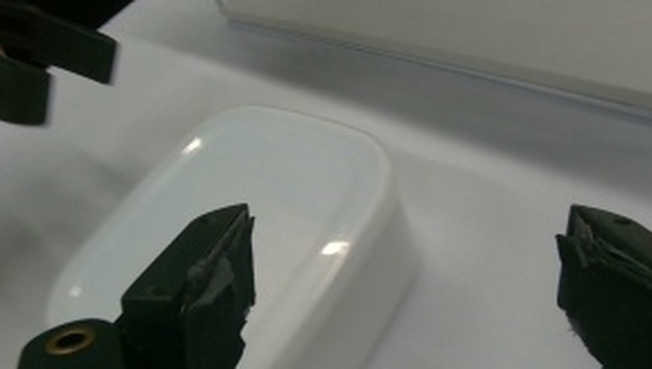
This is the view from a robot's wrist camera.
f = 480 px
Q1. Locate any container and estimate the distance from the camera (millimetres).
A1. (301, 186), 180 mm

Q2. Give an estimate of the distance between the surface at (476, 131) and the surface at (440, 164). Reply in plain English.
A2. Going straight from the surface at (476, 131) to the surface at (440, 164) covers 27 mm.

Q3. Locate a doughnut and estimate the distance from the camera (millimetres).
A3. This image doesn't seem to have a doughnut in it.

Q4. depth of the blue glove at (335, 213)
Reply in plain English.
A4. This photo doesn't show any blue glove.

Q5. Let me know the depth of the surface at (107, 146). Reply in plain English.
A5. Along the camera's viewing axis, the surface at (107, 146) is 371 mm out.

